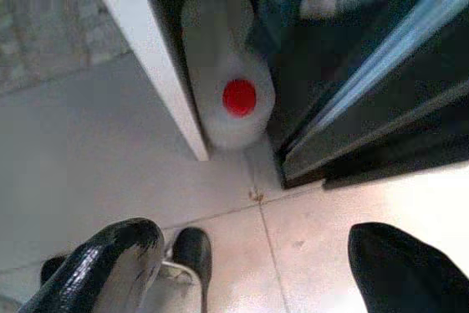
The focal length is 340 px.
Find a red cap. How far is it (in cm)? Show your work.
Pixel: (239, 96)
Edges: (239, 79), (239, 116)
Span in pixels = 116 - 79 = 37 px
Real span ≈ 4.6 cm
Distance from the camera = focal length * real span / span in pixels = 340 * 4.6 / 37 = 42.3 cm
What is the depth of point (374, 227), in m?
0.095
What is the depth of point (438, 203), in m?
0.618
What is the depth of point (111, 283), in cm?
7.1
